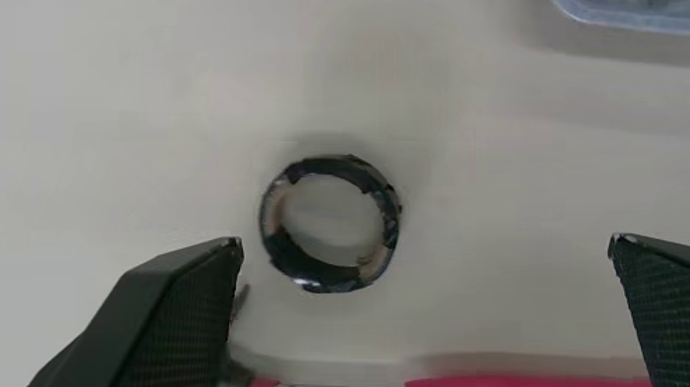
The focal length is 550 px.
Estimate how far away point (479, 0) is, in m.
0.16
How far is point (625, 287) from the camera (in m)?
0.10
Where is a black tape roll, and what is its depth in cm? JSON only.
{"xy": [348, 278], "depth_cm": 18.2}
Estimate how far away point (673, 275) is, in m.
0.08
